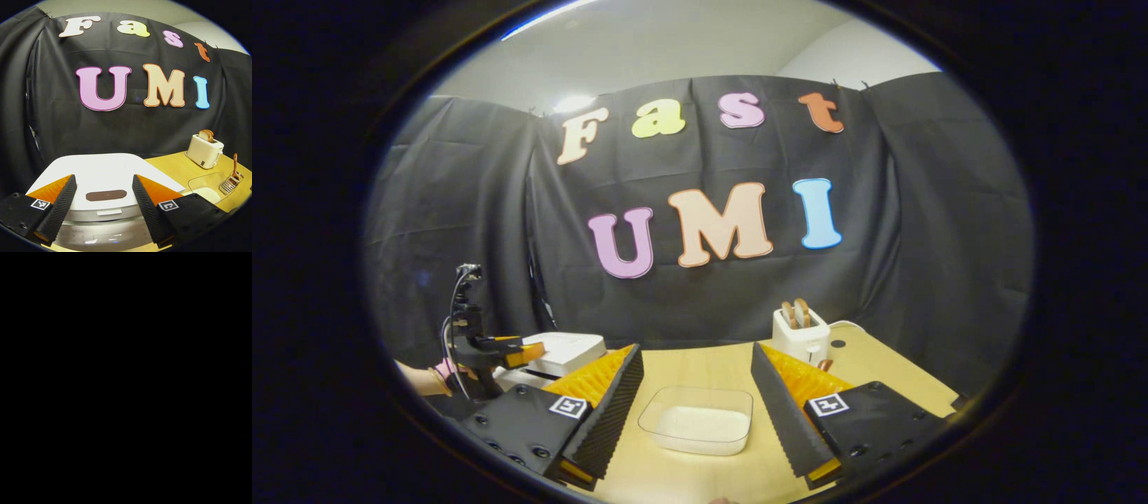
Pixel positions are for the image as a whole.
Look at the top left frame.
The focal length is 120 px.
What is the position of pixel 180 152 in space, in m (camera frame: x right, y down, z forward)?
(0.376, 0.198, 0.701)

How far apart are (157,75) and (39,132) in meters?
0.731

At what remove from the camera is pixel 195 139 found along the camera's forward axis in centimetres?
57.5

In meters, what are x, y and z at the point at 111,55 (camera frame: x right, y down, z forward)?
(-0.059, -0.427, 0.501)

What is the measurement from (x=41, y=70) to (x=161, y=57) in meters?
0.688

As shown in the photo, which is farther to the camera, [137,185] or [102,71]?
[102,71]

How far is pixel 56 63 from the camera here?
1.437 ft

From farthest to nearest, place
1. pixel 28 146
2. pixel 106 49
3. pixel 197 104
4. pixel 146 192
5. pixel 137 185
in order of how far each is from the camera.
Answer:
pixel 197 104, pixel 106 49, pixel 28 146, pixel 137 185, pixel 146 192

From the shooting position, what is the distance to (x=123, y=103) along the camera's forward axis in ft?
1.934

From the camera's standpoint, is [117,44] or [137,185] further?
[117,44]

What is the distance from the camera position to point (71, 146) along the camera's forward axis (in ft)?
1.801

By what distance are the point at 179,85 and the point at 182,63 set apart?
20.0 cm

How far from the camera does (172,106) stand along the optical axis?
66.4 centimetres

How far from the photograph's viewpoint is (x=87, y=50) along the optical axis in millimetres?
466

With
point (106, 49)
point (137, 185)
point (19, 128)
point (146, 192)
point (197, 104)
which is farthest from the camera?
point (197, 104)

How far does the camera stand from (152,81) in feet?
1.916

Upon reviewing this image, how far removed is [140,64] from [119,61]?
111 millimetres

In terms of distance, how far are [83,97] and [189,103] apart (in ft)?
2.215

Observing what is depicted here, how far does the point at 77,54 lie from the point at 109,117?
0.451m

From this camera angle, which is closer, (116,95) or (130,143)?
(116,95)

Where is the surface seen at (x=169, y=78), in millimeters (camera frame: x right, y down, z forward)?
(281, -328, 607)

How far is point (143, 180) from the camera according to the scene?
0.408 feet

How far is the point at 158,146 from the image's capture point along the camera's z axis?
719mm
